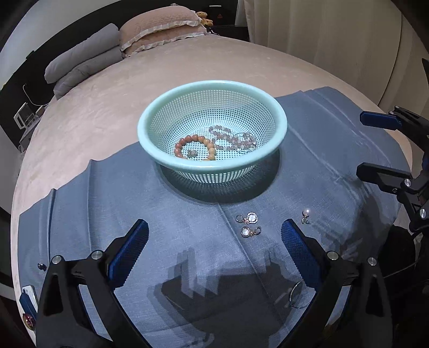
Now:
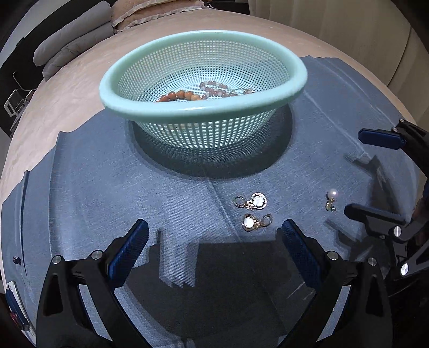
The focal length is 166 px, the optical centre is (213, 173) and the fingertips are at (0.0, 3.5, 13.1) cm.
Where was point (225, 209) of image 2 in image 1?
[230, 224]
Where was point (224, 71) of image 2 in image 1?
[228, 114]
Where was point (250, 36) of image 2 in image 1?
[248, 87]
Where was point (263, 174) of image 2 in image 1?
[256, 200]
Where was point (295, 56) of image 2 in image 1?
[281, 110]
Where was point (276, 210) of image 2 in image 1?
[264, 223]
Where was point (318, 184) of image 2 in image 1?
[296, 205]
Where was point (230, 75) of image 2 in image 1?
[232, 119]
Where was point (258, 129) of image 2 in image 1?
[253, 168]
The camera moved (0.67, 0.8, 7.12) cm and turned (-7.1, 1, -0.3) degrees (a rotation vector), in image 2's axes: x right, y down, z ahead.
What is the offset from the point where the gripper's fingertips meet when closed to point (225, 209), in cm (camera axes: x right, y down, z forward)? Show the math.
Match in image 1: (230, 224)
Lens distortion: small
With the camera's turn undone = (230, 224) rotated by (7.1, -1, 0.3) degrees = (226, 202)
Disparity in y = 202 - 209 = -7 px, too small to triangulate
Depth ~ 13.5 cm
Right of the camera = (x - centre x) * depth / focal length = (225 - 213) * 13.5 / 166 = 1.0 cm
Down from the camera = (y - centre y) * depth / focal length = (209 - 173) * 13.5 / 166 = 2.9 cm
Offset = (right, down, depth) - fingertips = (1.0, 2.9, 13.5) - (0.0, 3.5, 13.1) = (1.0, -0.6, 0.4) cm
Between the fingers? maybe
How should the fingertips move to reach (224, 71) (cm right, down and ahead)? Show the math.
Match in image 1: (228, 114)
Lens distortion: too large to triangulate
Depth ~ 21.7 cm
Right of the camera ~ 1.7 cm
Down from the camera ~ -15.5 cm
Offset = (right, down, depth) - fingertips = (1.7, -15.5, 21.7) - (0.0, 3.5, 13.1) = (1.7, -19.0, 8.6) cm
Between the fingers? no
